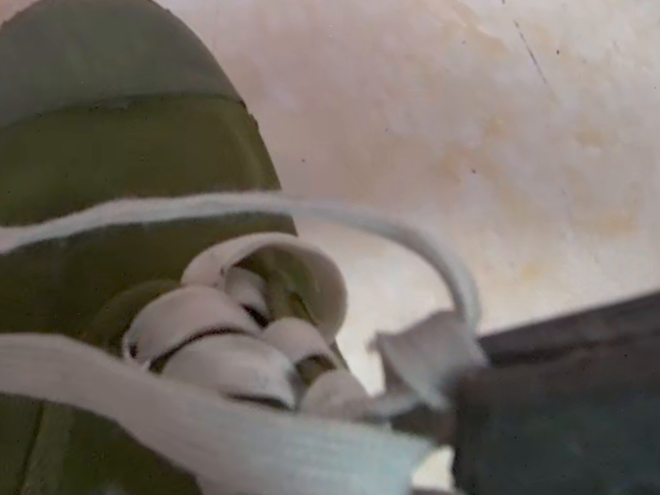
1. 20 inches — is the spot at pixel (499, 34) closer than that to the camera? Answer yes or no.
Yes
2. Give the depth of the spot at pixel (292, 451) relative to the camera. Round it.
3 inches
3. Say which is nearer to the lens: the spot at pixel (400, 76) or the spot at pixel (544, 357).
The spot at pixel (544, 357)
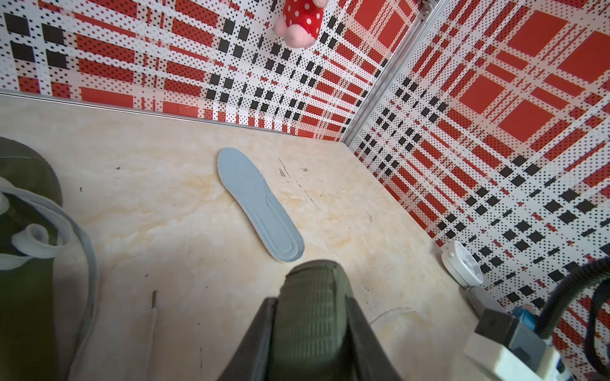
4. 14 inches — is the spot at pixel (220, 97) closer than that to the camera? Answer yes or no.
No
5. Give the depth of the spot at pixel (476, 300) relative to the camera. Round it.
18 inches
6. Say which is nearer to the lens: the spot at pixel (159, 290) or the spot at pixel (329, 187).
The spot at pixel (159, 290)
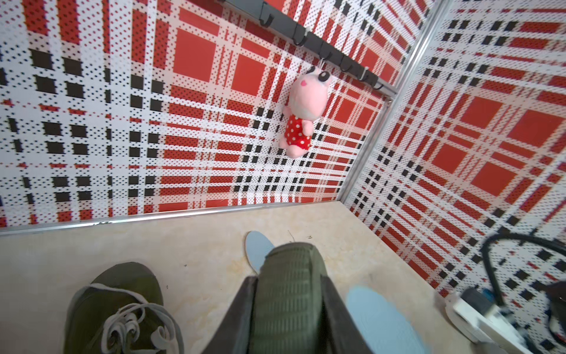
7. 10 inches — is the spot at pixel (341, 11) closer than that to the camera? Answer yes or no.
No
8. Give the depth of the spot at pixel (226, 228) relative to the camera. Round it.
20 inches
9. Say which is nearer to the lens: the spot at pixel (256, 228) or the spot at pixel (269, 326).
The spot at pixel (269, 326)
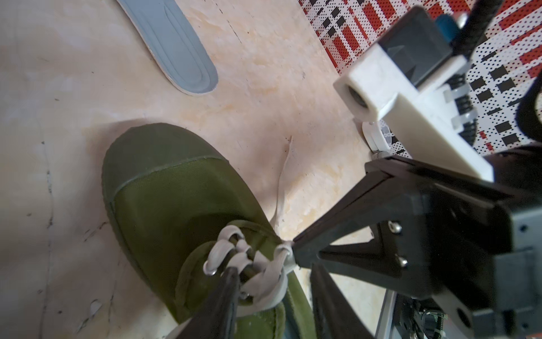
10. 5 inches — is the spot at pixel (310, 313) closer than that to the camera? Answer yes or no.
No
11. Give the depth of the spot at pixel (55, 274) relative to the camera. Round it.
4 inches
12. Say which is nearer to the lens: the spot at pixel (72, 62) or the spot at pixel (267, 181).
The spot at pixel (72, 62)
